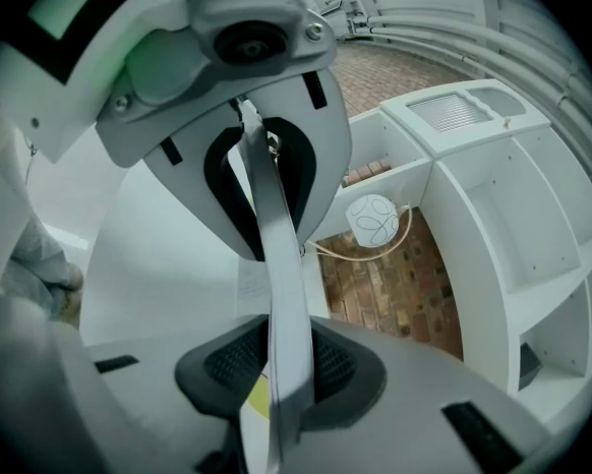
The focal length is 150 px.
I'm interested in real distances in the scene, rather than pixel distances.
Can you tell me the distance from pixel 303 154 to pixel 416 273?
23.19 inches

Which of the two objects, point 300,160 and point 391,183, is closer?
point 300,160

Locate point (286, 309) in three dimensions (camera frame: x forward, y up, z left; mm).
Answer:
(66, -33, 4)

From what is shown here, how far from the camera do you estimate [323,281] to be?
61.7cm

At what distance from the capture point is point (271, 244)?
7.6 centimetres

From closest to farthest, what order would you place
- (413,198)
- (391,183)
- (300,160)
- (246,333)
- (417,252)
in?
(246,333), (300,160), (391,183), (413,198), (417,252)

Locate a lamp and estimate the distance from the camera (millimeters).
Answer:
[375,221], 307 millimeters

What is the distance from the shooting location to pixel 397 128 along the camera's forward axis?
34.8 centimetres

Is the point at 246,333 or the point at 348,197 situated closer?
the point at 246,333

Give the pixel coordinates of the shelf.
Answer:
(512, 210)

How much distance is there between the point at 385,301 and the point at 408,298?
0.270 ft

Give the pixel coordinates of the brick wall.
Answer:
(399,282)

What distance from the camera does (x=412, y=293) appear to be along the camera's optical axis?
443mm

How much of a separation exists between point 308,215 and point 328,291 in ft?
1.826

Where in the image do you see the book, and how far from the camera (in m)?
[282, 320], 0.063 m

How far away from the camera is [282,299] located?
0.068m

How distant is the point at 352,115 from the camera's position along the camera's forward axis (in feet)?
2.844

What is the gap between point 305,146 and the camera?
2.94 inches

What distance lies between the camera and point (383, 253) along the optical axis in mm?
537

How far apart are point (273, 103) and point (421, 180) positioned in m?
0.457

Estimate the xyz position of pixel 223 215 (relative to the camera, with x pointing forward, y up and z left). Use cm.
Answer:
(9.2, 1.4, 4.6)
